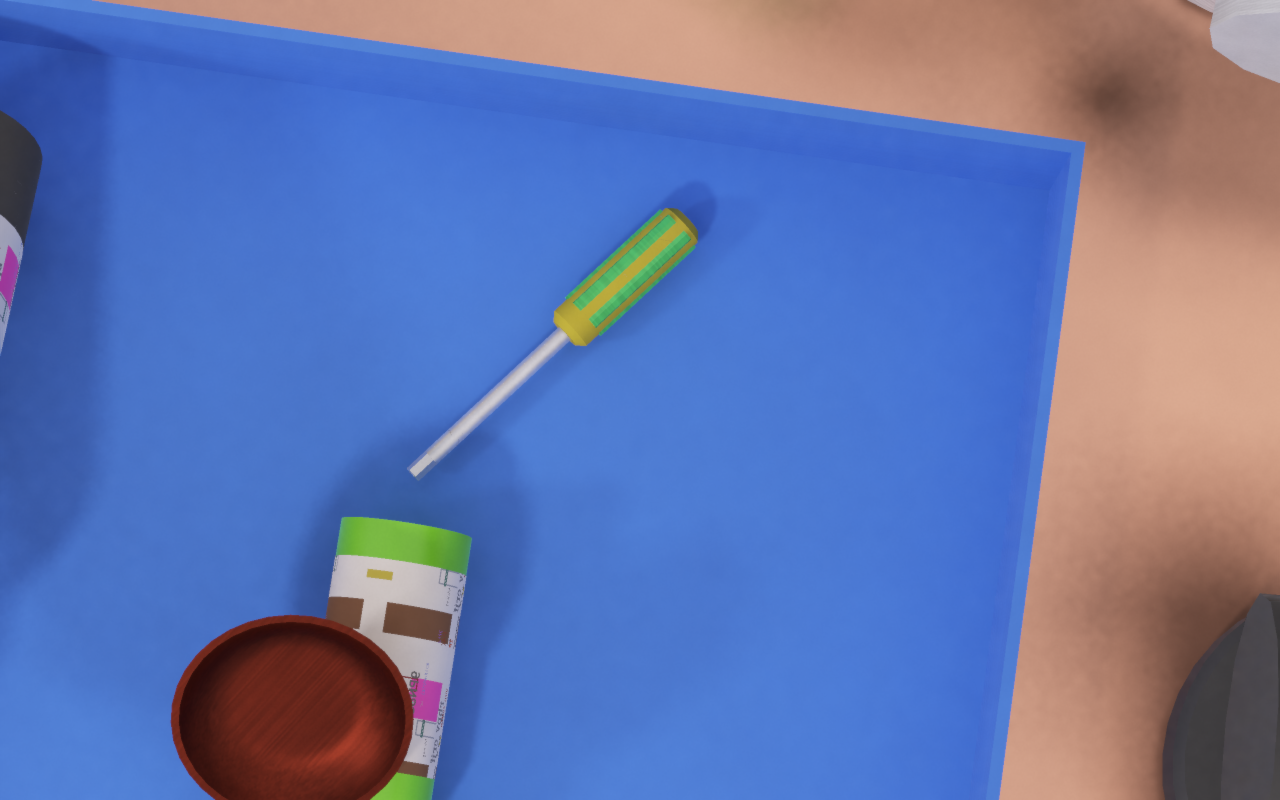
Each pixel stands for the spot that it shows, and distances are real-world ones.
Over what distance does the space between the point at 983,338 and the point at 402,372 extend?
0.767 feet

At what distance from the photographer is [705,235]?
1.353 metres

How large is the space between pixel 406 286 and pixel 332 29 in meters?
0.112

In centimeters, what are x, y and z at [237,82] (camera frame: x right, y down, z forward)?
(-16.4, -12.9, 136.3)

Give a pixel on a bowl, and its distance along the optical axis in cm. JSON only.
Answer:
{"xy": [292, 713], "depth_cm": 126.4}

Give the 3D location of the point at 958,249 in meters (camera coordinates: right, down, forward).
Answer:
(0.128, -0.061, 1.352)

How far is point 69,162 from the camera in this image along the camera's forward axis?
1359 mm

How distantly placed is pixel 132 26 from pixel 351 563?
226 mm

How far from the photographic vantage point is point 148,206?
1356mm

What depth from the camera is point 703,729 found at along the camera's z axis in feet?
4.348

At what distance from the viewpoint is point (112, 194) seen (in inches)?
53.41

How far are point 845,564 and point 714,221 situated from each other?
0.148m

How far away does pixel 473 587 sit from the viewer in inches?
52.50

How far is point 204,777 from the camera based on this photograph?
1.257 meters

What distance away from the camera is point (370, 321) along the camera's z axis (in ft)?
4.425
